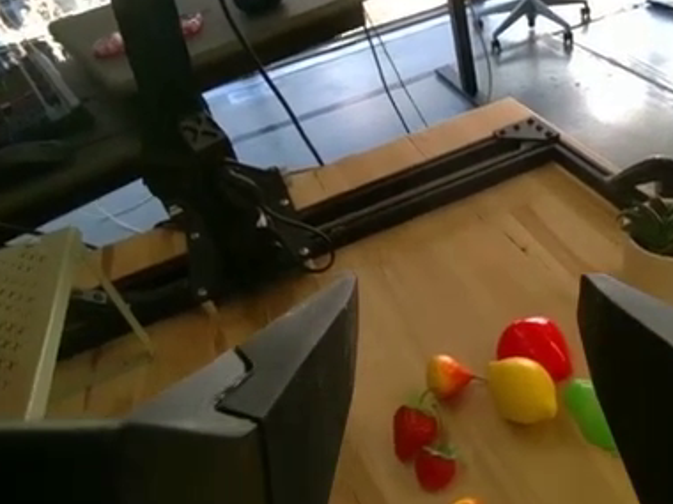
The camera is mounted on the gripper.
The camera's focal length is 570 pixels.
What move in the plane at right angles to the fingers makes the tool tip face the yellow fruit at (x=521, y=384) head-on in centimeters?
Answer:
I'd say 5.7 centimeters to the right and 20.8 centimeters down.
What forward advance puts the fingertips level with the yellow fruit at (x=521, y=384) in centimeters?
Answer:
Looks like 23.2 centimeters.
